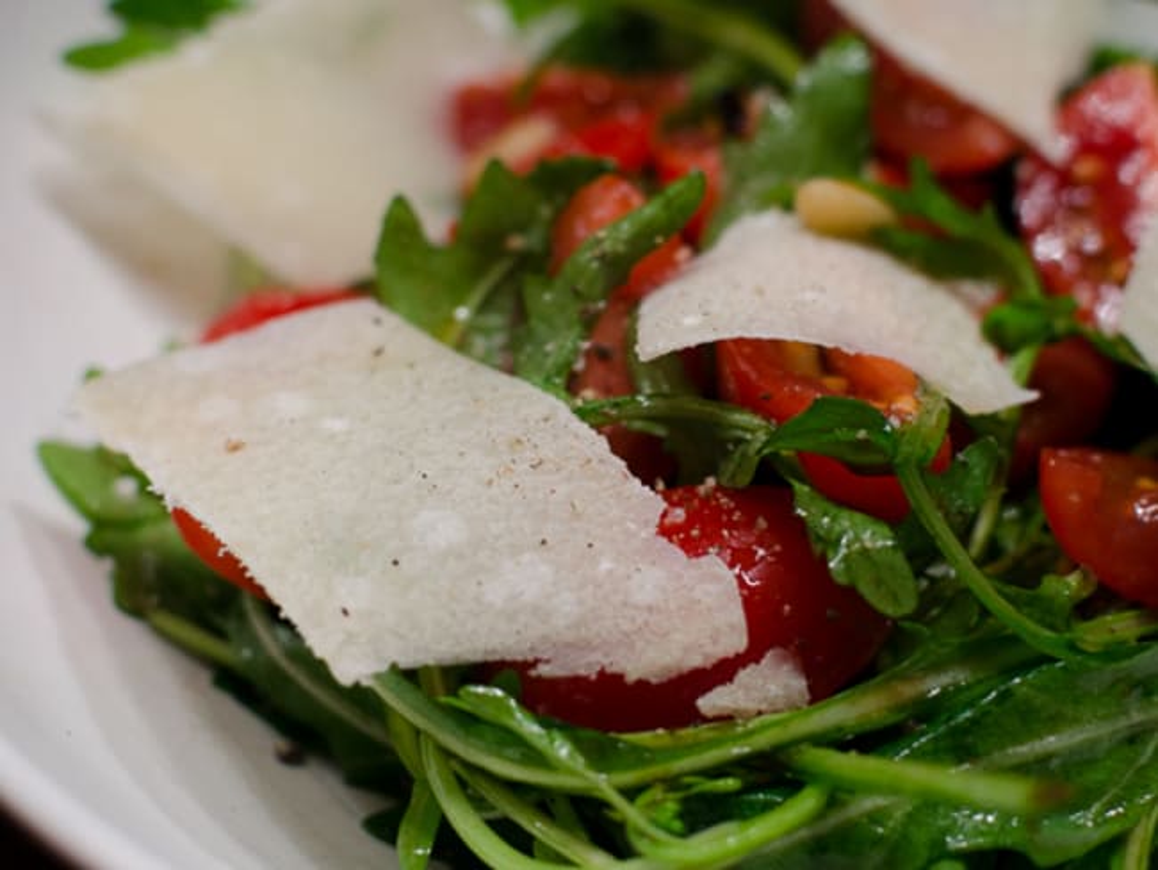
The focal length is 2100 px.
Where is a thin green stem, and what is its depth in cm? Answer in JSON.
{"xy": [927, 779], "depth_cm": 14.4}
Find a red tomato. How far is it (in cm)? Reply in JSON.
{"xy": [766, 605], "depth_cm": 15.9}
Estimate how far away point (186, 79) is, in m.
0.222
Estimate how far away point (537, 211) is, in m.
0.194
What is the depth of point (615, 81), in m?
0.251
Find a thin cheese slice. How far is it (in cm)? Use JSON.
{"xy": [415, 500], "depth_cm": 15.9}
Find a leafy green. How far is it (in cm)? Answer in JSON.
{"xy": [476, 255], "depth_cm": 19.2}
